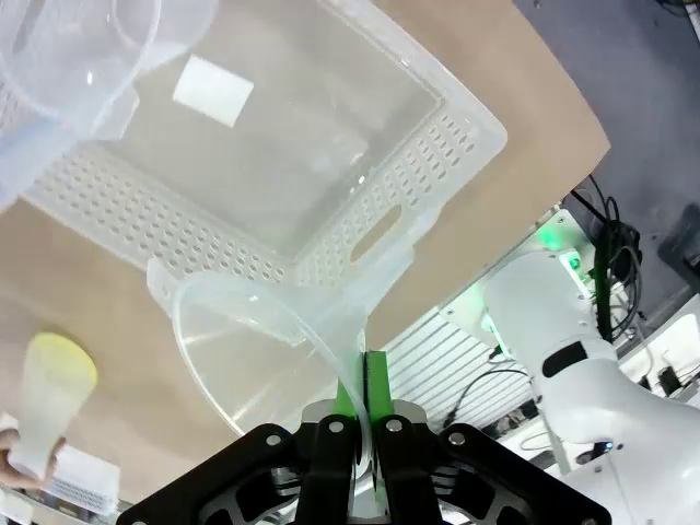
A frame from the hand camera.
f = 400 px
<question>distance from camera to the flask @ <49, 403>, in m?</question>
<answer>0.340</answer>
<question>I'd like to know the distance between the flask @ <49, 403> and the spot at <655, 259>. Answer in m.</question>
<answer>2.252</answer>
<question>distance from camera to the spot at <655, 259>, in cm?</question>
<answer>157.9</answer>
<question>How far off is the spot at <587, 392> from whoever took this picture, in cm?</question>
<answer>35.7</answer>
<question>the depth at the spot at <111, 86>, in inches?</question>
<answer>8.9</answer>
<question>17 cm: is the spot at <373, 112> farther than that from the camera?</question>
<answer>yep</answer>
